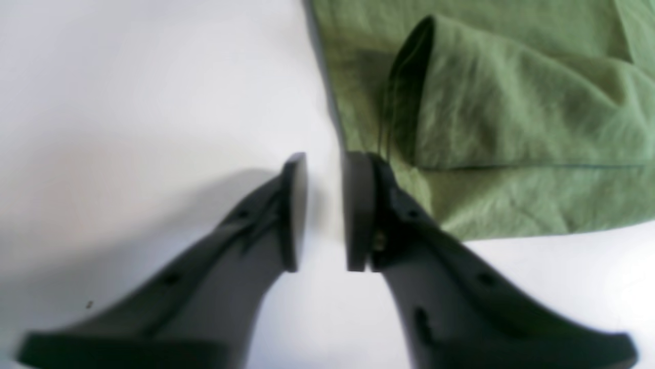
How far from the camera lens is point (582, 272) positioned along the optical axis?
155 mm

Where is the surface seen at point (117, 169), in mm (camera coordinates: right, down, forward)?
(-104, -9, 133)

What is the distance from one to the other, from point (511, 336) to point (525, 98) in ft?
0.406

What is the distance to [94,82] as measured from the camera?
5.32 inches

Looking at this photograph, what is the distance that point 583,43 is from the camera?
0.169 metres

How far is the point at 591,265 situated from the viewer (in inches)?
6.14

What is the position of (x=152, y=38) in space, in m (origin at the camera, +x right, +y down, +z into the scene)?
(-0.090, -0.074, 0.138)

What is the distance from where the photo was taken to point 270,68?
0.142m

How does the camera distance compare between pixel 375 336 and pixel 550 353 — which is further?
pixel 375 336

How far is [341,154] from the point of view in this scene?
143 millimetres

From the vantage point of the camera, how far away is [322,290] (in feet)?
0.448

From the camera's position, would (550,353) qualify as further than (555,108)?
No

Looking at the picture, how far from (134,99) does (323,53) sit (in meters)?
0.097

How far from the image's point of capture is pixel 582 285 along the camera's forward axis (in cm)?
15.4

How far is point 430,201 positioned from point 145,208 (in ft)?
0.462

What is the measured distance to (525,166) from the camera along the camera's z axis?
0.142m

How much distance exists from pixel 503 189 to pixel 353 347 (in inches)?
4.34

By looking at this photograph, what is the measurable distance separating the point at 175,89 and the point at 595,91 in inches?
8.36

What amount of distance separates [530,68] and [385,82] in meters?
0.069

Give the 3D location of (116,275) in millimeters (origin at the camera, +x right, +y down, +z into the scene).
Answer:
(-101, 41, 129)
